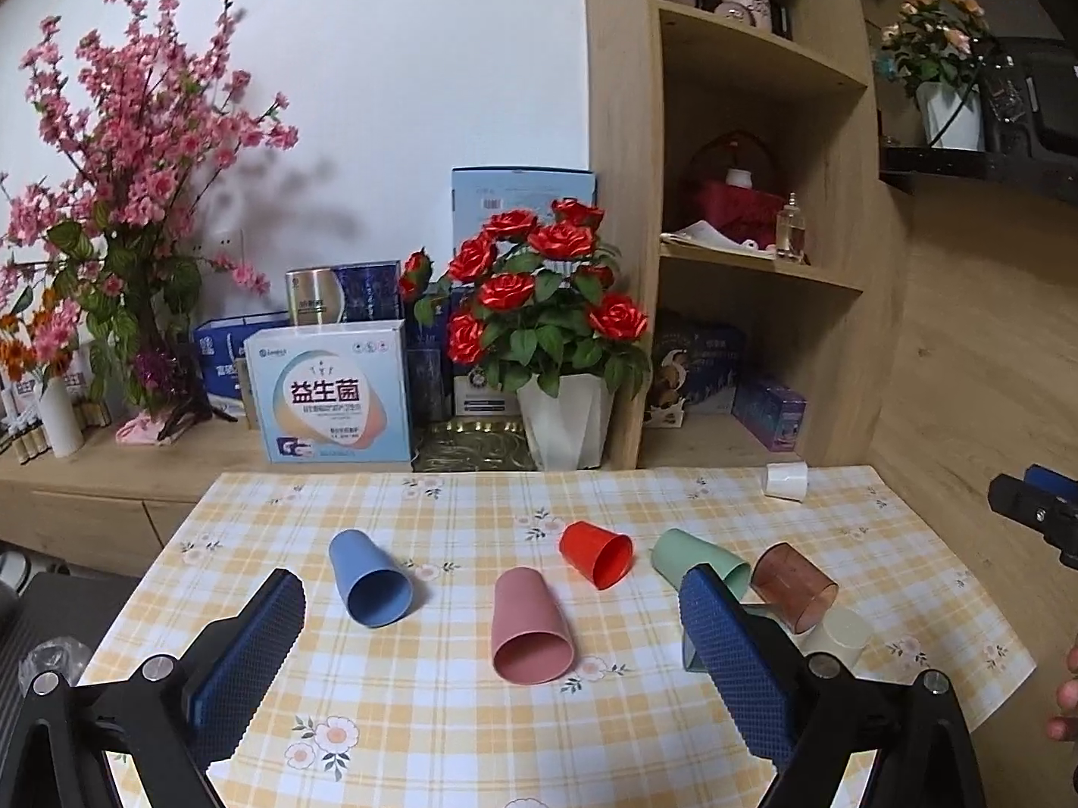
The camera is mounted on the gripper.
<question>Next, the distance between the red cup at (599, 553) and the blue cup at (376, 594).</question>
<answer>25.1 centimeters.</answer>
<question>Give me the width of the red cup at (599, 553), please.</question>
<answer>5.5 centimeters.</answer>
